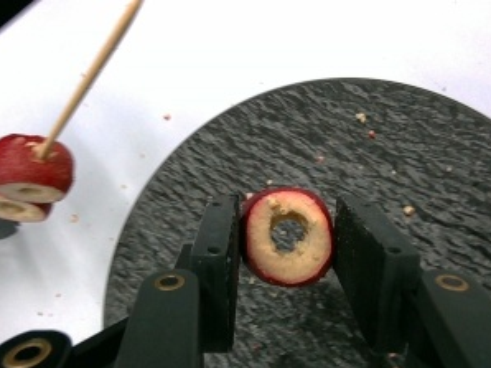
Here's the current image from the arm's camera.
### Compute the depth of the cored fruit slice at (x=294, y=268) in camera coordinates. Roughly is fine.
8 centimetres

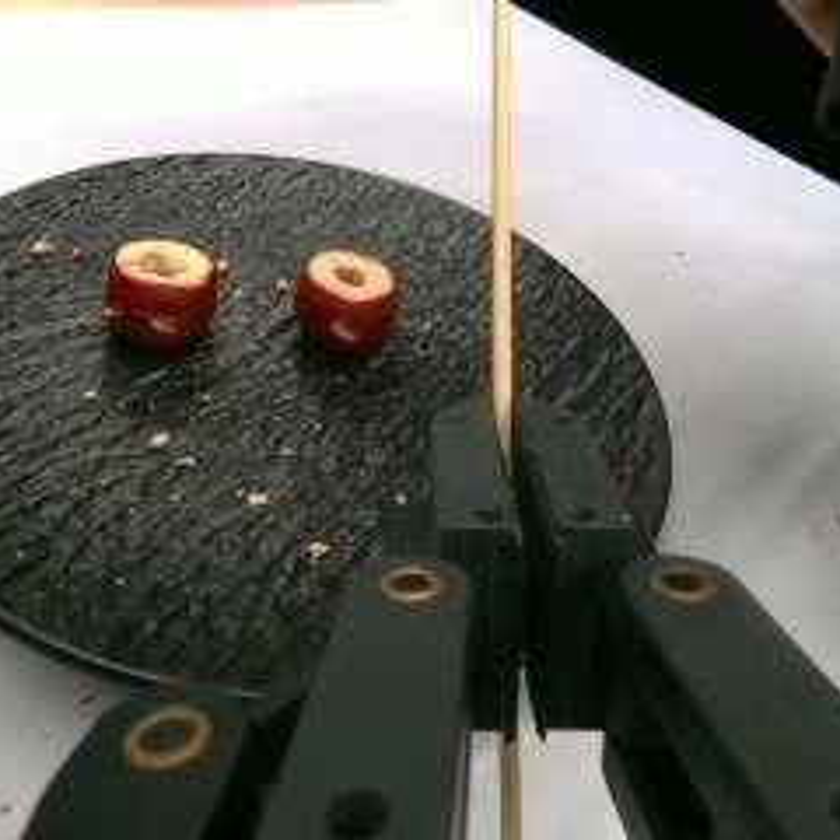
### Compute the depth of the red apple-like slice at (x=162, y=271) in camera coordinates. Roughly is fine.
21 centimetres

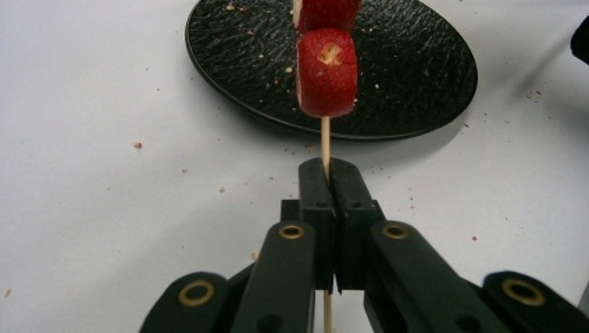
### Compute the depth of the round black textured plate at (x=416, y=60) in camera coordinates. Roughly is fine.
23 centimetres

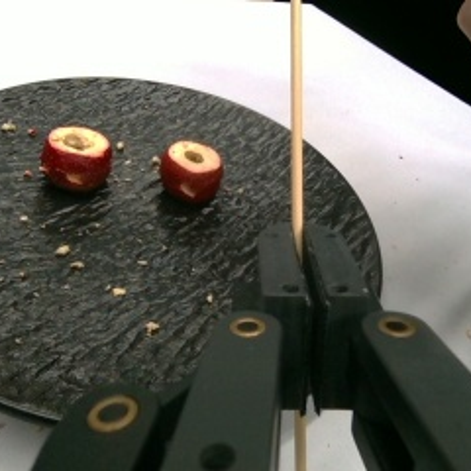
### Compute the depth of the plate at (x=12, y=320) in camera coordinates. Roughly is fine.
14 centimetres

